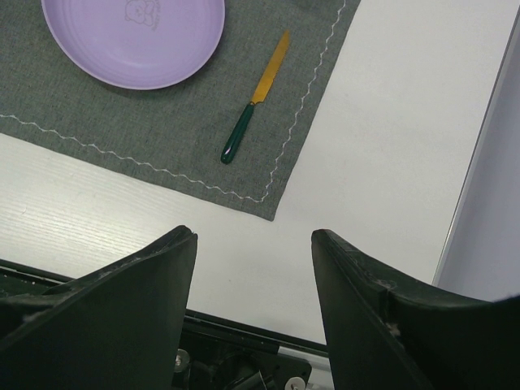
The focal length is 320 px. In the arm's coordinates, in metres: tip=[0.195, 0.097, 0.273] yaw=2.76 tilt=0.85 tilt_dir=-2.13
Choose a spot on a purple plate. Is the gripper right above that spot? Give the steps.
Purple plate: at (134, 44)
Where the gripper would land: (215, 199)
Error right in the image ≈ -0.097 m
Error up in the image ≈ 0.188 m
Image right, in the arm's axes = (cos(yaw), sin(yaw)) = (cos(2.76), sin(2.76)) = (-0.928, 0.372)
Image up, in the arm's axes = (-sin(yaw), cos(yaw)) = (-0.372, -0.928)
Move = error right × image right + error up × image up = -0.097 × (-0.928, 0.372) + 0.188 × (-0.372, -0.928) = (0.020, -0.211) m
Target = tip + move = (0.195, 0.097) + (0.020, -0.211) = (0.215, -0.114) m
Distance to move = √(0.020² + (-0.211)²) = 0.212 m
Lined up (within 0.02 m)? 0.212 ≥ 0.02, so no
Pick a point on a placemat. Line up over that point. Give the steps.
Placemat: at (163, 137)
Where the gripper would land: (215, 199)
Error right in the image ≈ -0.064 m
Error up in the image ≈ 0.078 m
Image right, in the arm's axes = (cos(yaw), sin(yaw)) = (cos(2.76), sin(2.76)) = (-0.928, 0.372)
Image up, in the arm's axes = (-sin(yaw), cos(yaw)) = (-0.372, -0.928)
Move = error right × image right + error up × image up = -0.064 × (-0.928, 0.372) + 0.078 × (-0.372, -0.928) = (0.030, -0.096) m
Target = tip + move = (0.195, 0.097) + (0.030, -0.096) = (0.225, 0.001) m
Distance to move = √(0.030² + (-0.096)²) = 0.101 m
Lined up already (within 0.02 m)? 0.101 ≥ 0.02, so no
